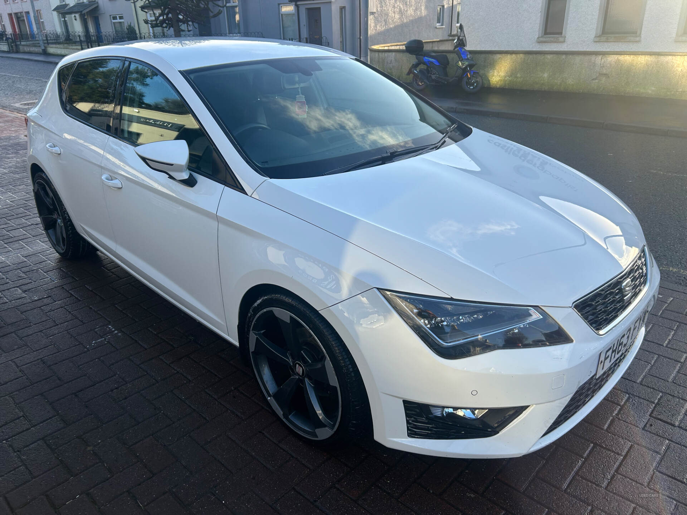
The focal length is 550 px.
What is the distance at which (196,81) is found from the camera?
116 inches

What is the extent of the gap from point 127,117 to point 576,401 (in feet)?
9.56

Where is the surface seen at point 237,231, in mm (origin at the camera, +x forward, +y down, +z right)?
(2525, -120, -491)

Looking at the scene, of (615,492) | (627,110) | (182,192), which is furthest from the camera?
(627,110)

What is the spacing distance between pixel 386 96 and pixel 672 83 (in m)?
11.3

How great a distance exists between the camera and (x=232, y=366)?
3307 mm

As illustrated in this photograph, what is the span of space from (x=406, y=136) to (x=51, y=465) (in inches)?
98.7

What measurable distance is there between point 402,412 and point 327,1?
84.6 ft

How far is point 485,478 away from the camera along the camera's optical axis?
246cm

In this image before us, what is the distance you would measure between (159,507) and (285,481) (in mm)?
545

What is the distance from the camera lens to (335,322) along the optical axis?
2.16 metres

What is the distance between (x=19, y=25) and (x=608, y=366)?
197 ft

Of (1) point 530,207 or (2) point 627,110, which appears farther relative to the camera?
(2) point 627,110

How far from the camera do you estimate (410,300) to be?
2.03 meters

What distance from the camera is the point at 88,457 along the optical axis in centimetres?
261

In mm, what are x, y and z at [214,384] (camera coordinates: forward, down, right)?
(3141, 729, -744)

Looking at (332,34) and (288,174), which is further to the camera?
(332,34)

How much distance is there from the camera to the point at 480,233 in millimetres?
2262

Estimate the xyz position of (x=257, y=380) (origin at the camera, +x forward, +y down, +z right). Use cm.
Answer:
(287, 65, -45)

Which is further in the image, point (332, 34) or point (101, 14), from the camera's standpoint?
point (101, 14)

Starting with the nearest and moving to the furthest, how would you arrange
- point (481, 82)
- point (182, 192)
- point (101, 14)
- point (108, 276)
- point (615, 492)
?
1. point (615, 492)
2. point (182, 192)
3. point (108, 276)
4. point (481, 82)
5. point (101, 14)

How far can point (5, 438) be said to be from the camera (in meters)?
2.77

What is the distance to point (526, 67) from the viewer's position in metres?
14.1
